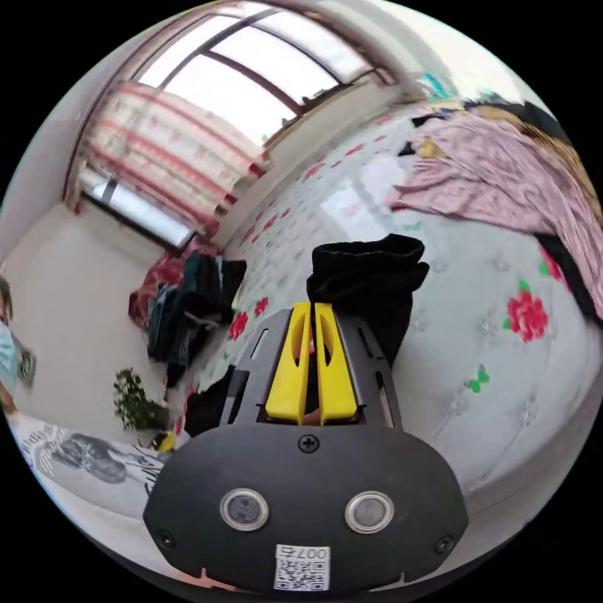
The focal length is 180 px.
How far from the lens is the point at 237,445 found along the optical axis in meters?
0.043

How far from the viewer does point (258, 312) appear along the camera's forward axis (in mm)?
604

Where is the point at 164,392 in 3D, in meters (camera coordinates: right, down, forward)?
(-1.111, 0.679, 1.052)

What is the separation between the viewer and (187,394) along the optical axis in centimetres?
75.5

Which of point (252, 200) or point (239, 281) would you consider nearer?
point (239, 281)

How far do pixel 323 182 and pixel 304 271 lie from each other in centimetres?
62.0

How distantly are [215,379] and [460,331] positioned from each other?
29.21 inches

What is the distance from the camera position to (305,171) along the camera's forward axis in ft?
3.875

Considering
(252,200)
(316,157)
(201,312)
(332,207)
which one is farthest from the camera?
(252,200)

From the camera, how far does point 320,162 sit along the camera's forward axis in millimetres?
1050

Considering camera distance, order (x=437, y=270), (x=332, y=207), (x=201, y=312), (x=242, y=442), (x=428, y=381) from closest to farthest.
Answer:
(x=242, y=442), (x=428, y=381), (x=437, y=270), (x=332, y=207), (x=201, y=312)

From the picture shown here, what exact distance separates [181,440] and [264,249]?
1074mm

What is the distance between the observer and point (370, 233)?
400 mm

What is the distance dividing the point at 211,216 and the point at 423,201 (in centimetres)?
171.2

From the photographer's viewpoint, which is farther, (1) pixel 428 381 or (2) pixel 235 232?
(2) pixel 235 232

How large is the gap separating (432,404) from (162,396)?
1.656 m

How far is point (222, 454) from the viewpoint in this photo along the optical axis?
3.9 centimetres

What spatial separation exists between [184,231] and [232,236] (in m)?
0.584

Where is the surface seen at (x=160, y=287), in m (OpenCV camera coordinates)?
(-0.780, -0.109, 0.776)

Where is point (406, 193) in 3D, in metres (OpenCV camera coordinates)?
(0.268, -0.296, 0.354)

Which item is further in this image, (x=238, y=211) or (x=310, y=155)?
(x=238, y=211)

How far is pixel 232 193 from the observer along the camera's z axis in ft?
4.337

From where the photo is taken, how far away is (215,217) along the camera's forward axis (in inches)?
56.40
